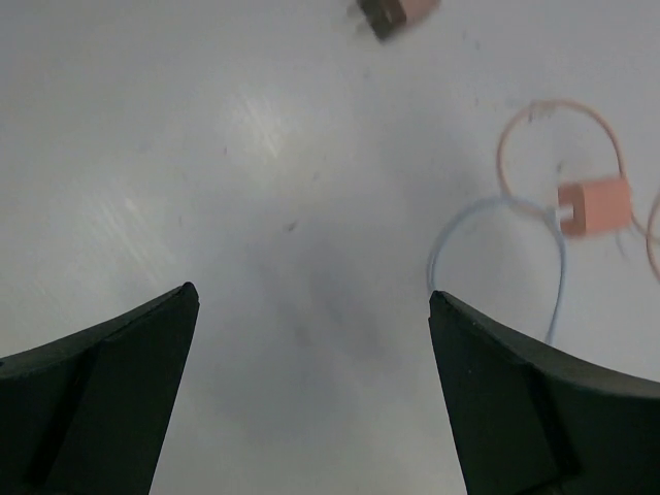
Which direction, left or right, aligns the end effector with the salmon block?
right
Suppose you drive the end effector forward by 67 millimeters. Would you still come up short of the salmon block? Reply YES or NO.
YES
